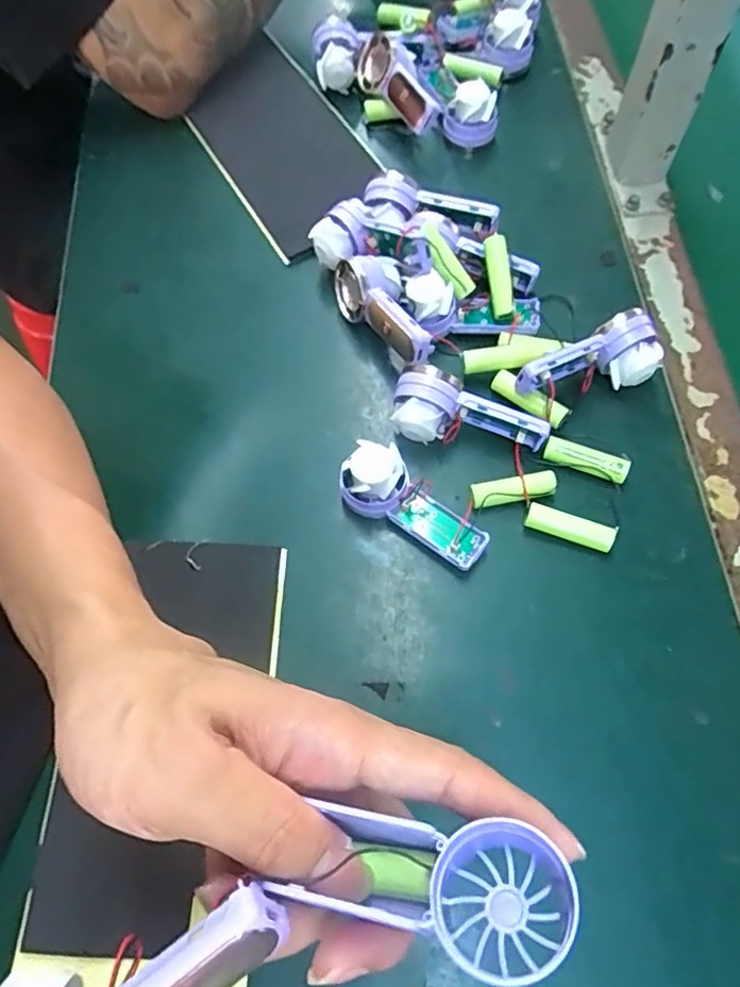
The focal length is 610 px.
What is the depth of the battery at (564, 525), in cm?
35.2
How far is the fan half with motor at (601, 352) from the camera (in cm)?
37.3
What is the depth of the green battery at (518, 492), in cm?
36.0
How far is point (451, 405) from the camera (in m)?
0.351
